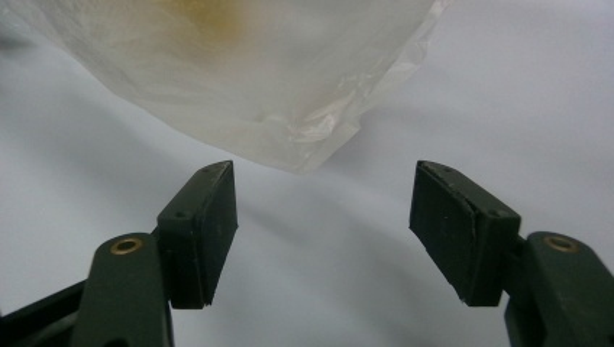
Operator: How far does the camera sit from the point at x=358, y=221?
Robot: Roughly 144 millimetres from the viewpoint.
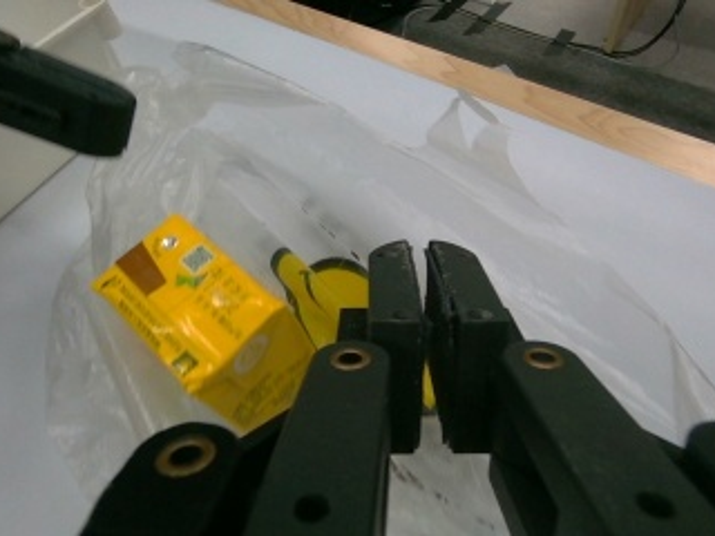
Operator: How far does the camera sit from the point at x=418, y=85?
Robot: Roughly 375 millimetres from the viewpoint.
